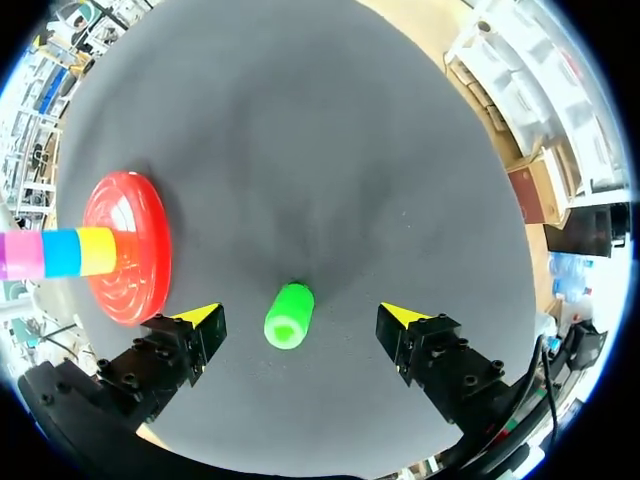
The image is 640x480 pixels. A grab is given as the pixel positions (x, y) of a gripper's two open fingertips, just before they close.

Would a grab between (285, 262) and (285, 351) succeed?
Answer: Yes

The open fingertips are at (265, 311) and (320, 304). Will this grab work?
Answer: Yes

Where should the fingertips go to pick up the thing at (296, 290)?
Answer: [[260, 295], [325, 323]]

